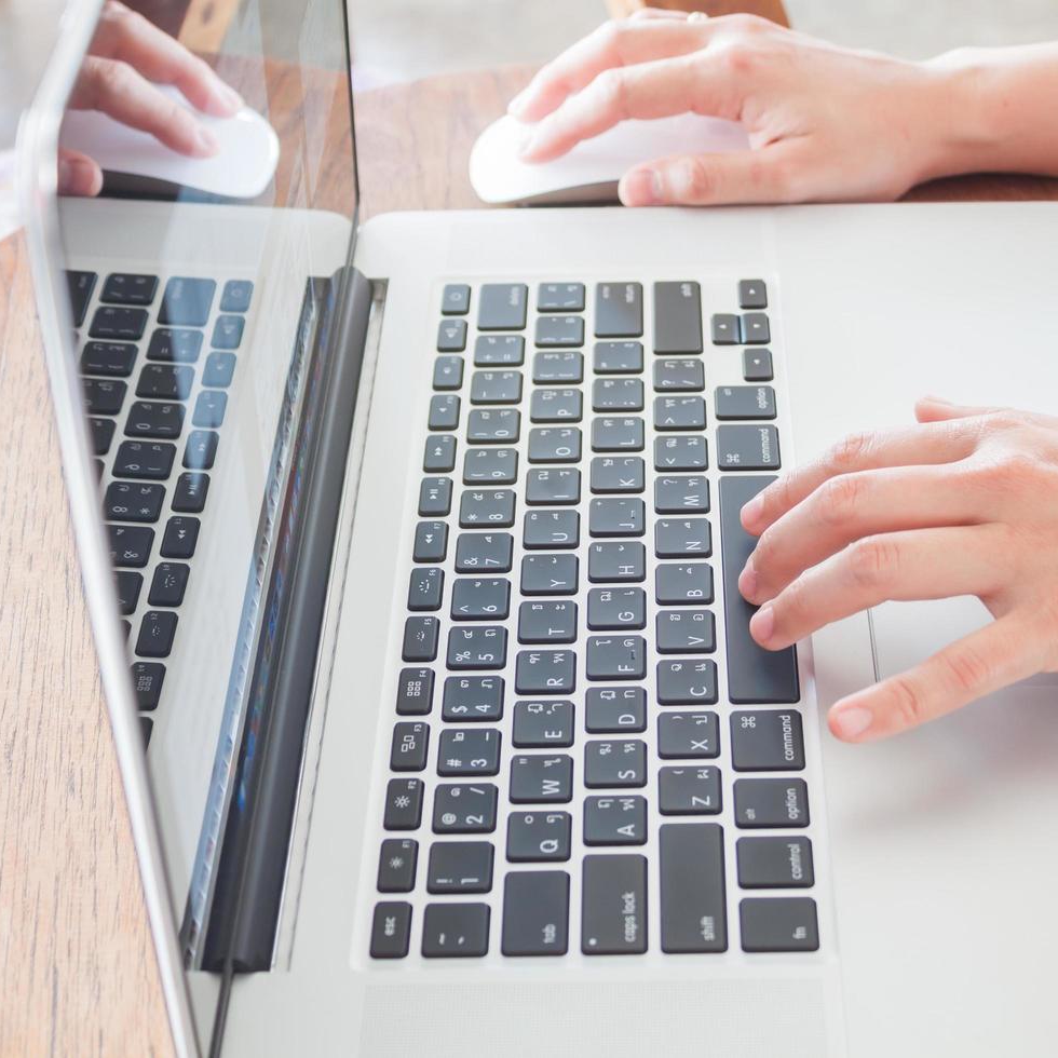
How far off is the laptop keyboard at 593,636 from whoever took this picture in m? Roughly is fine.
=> Roughly 0.75 m from the viewpoint.
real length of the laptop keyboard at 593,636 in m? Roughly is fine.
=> I'd guess 0.24 m.
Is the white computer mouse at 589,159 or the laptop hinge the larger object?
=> Larger one: the laptop hinge.
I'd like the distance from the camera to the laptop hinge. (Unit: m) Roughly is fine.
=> Around 0.73 m.
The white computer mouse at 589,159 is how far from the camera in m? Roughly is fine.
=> Depth: 0.94 m.
